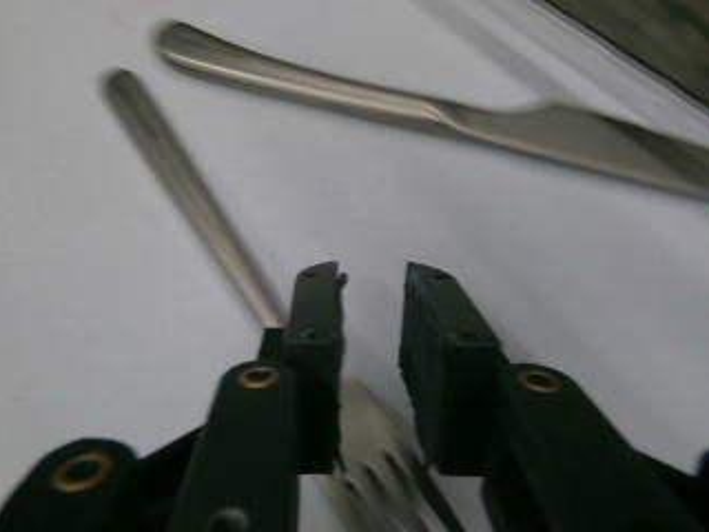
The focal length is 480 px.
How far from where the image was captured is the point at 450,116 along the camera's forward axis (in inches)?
6.04

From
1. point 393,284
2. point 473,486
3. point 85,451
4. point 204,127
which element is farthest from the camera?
point 204,127

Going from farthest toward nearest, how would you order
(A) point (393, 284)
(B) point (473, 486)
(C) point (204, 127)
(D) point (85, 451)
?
(C) point (204, 127) → (A) point (393, 284) → (B) point (473, 486) → (D) point (85, 451)

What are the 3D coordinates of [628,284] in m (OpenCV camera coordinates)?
(0.074, 0.005, 0.135)

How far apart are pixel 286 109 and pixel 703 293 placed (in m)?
0.133

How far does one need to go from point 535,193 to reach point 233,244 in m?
0.091

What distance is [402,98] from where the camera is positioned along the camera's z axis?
0.158 m

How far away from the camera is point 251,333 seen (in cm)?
13.4

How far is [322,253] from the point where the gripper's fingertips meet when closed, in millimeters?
33

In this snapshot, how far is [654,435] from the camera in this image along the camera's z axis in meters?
0.121

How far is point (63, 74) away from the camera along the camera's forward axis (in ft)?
0.564

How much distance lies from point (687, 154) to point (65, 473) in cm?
17.0

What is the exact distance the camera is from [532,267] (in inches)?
5.43

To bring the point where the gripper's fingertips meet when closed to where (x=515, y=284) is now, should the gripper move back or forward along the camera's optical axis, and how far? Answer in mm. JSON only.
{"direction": "forward", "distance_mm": 23}

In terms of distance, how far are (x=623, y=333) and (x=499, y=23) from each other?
0.112 m

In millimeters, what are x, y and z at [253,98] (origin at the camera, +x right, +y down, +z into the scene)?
(-35, -57, 163)

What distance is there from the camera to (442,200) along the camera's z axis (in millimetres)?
146

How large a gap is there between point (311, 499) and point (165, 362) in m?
0.056

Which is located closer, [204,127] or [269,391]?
[269,391]

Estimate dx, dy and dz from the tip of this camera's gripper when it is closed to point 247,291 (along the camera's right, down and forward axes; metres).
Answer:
(-0.033, 0.001, 0.025)

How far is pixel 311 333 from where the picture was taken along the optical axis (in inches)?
3.03

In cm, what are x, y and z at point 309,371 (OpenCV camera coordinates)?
(-0.7, 1.6, 7.5)

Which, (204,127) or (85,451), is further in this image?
(204,127)

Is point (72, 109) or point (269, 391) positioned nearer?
point (269, 391)

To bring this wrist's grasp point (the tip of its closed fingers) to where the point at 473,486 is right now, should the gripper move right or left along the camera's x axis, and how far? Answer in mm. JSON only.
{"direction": "right", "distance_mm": 24}

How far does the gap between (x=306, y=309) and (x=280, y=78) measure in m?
0.107

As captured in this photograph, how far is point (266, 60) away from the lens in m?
0.165
